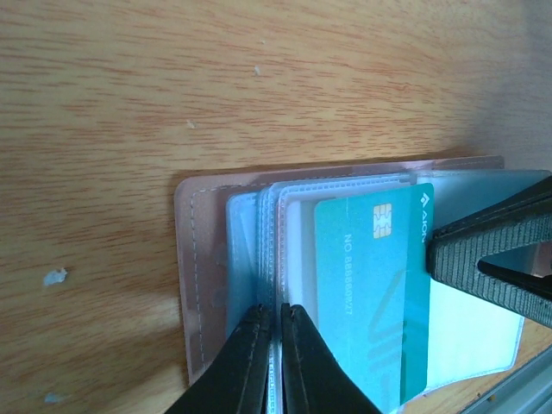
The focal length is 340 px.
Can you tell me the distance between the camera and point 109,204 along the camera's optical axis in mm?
77

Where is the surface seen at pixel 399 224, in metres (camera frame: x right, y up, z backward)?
(0.043, -0.007, -0.116)

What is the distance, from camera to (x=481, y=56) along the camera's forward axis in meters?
0.143

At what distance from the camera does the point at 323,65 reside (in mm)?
101

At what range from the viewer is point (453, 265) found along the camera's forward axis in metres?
0.121

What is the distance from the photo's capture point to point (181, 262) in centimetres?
8.8

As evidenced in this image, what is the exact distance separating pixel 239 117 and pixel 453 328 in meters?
0.127

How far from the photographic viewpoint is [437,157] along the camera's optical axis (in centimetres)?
13.9

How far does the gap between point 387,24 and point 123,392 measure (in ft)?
0.444

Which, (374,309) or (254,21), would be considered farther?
(374,309)

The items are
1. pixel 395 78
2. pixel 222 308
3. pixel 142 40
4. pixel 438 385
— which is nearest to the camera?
pixel 142 40

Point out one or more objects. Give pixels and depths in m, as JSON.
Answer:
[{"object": "teal card", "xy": [366, 293], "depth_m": 0.112}]

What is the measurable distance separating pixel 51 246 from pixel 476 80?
166mm

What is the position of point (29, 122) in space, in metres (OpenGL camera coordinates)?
(-0.048, 0.016, -0.066)

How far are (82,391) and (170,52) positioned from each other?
0.275 ft

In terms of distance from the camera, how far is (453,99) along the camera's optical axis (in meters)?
0.138

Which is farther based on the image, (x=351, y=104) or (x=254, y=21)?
(x=351, y=104)

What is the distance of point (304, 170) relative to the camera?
10.4 centimetres
